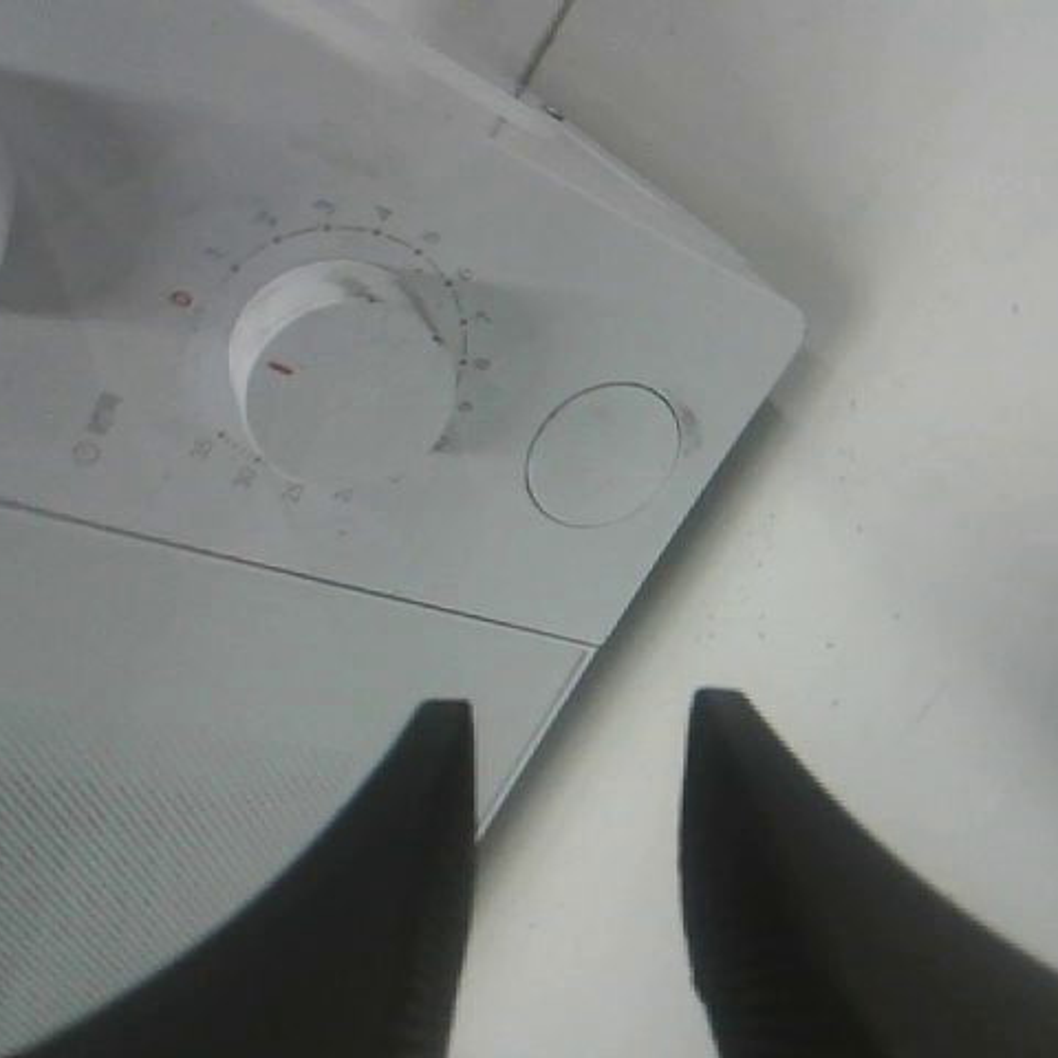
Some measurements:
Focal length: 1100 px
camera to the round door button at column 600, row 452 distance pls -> ~23.3 centimetres
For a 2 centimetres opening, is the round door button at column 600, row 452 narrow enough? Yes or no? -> No
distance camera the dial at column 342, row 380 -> ~18.5 centimetres
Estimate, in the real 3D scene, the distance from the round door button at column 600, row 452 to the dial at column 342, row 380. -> ~6.6 centimetres
